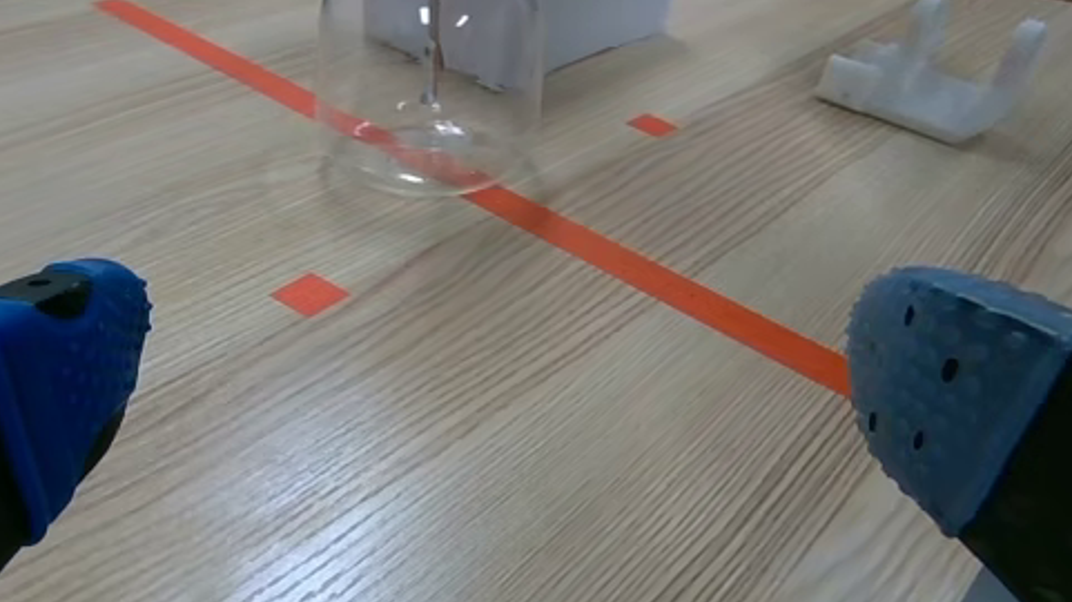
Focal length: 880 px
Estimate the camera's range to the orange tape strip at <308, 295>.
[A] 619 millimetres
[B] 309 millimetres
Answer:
[B]
